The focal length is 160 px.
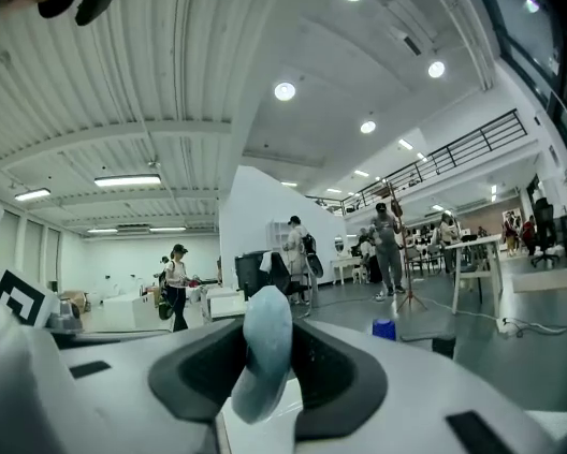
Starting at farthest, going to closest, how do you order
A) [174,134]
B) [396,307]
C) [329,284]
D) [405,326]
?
[329,284] > [396,307] > [174,134] > [405,326]

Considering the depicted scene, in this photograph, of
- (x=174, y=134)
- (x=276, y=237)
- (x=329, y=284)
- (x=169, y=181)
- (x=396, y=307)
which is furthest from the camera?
(x=329, y=284)

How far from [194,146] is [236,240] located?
1930 millimetres

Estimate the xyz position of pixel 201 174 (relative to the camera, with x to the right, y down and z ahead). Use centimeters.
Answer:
(-152.5, -101.4, 278.7)

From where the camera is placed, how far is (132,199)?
2.70 m

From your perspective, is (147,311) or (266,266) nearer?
(266,266)

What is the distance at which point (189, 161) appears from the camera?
2.37m

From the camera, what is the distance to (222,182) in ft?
9.12

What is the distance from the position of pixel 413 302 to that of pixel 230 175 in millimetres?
3525

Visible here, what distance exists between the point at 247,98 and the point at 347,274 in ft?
16.29

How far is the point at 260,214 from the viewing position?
3949 mm

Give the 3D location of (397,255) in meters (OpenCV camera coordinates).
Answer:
(2.096, 0.495, 2.655)

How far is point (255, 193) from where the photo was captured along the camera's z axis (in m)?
4.07

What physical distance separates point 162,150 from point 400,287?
4661 mm

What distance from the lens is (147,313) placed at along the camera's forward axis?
278.6 centimetres

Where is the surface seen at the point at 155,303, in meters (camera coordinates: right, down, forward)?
(-3.479, 2.049, 3.384)

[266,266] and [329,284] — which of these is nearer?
[266,266]

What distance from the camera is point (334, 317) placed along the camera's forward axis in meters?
2.05

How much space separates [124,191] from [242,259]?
3.11 meters

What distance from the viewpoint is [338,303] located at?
2.71m

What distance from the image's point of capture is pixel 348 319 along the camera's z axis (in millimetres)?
1906

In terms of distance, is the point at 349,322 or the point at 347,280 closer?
the point at 349,322

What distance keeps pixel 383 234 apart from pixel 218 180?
130.27 inches
